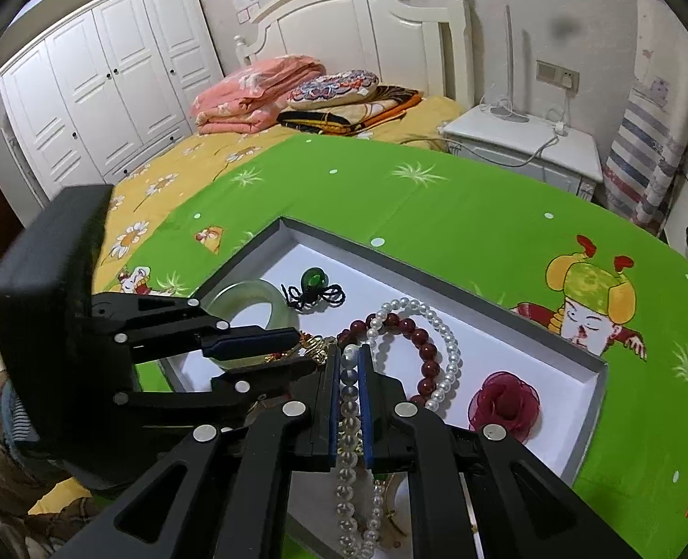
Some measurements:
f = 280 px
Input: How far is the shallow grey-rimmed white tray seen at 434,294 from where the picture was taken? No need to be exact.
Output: Roughly 19 cm.
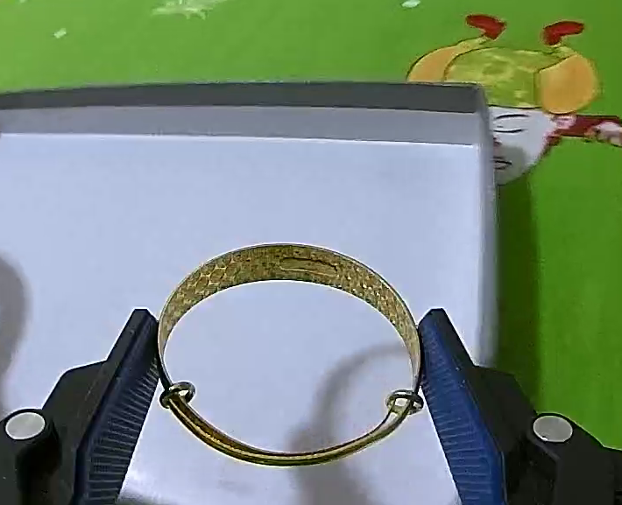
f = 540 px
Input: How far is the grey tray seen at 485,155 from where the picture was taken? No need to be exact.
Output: Roughly 20 cm.
